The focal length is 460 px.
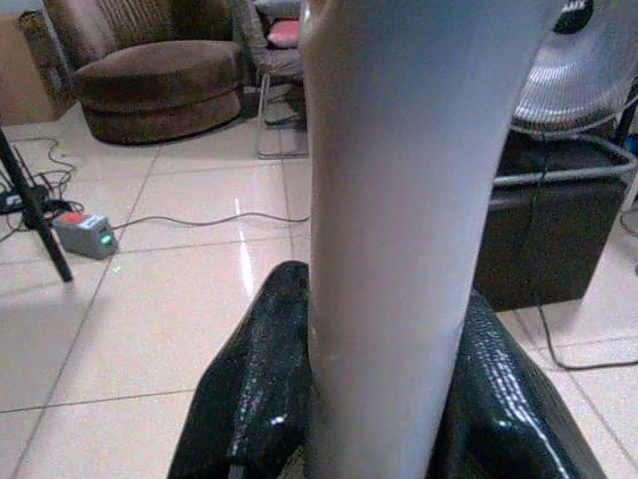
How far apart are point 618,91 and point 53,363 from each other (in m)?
1.235

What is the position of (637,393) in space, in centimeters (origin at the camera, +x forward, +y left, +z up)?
(84.5, -58.9, -28.4)

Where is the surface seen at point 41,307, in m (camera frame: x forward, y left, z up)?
(1.080, 0.644, -0.157)

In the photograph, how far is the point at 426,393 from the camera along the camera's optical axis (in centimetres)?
6.0

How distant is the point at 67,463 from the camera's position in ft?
2.580

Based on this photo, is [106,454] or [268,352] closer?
[268,352]

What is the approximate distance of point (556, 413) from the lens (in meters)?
0.056

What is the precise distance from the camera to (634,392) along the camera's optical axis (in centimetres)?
84.8

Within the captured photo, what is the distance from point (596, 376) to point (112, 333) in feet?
3.243

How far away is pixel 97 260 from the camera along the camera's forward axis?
1218 mm

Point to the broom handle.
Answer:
(394, 195)

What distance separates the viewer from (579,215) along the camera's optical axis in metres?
0.914

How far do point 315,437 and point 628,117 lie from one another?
146.4 cm

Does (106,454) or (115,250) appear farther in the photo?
(115,250)

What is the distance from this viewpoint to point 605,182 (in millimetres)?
915

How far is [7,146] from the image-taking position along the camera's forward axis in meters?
0.950

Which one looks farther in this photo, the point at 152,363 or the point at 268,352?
the point at 152,363

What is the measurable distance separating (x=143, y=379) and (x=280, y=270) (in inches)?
36.55
